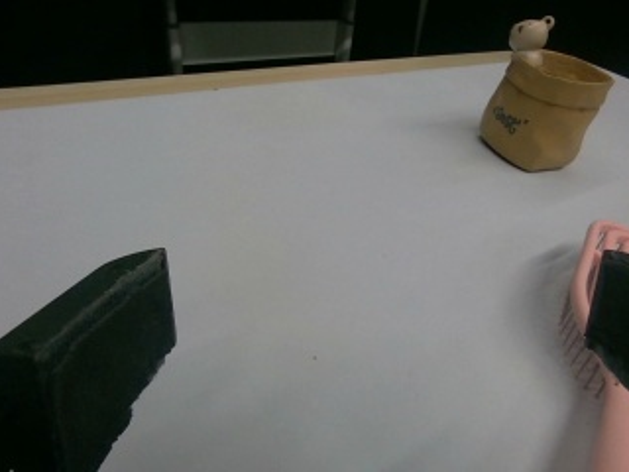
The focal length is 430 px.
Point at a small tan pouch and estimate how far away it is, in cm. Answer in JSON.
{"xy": [549, 97], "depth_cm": 31.6}
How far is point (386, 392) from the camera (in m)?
0.181
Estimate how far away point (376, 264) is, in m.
0.243
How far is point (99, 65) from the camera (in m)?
1.308
